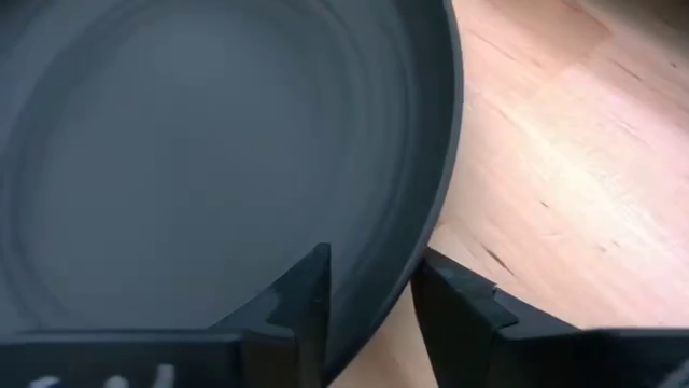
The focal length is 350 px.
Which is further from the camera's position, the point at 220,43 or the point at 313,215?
the point at 220,43

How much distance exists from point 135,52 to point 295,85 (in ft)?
0.302

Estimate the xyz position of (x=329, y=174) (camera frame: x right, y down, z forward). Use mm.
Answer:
(-4, -9, 138)

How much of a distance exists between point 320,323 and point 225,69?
0.424 ft

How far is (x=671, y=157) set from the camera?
0.372ft

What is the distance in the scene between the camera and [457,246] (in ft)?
0.401

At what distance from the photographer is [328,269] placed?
91 mm

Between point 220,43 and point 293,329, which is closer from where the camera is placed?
point 293,329

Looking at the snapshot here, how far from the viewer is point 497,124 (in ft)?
0.431

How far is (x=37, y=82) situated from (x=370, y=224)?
0.195 meters

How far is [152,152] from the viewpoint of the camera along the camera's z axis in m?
0.160

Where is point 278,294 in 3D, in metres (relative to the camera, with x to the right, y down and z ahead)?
(-0.013, 0.020, 0.071)

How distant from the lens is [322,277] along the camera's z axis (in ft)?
0.273

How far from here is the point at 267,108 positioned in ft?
0.500

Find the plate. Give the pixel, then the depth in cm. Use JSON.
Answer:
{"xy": [215, 162], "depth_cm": 15.1}

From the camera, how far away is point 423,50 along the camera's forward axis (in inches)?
5.02

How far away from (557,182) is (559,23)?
6.7 cm

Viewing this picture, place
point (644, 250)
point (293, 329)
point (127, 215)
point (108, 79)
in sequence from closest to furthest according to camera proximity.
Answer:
point (293, 329), point (644, 250), point (127, 215), point (108, 79)
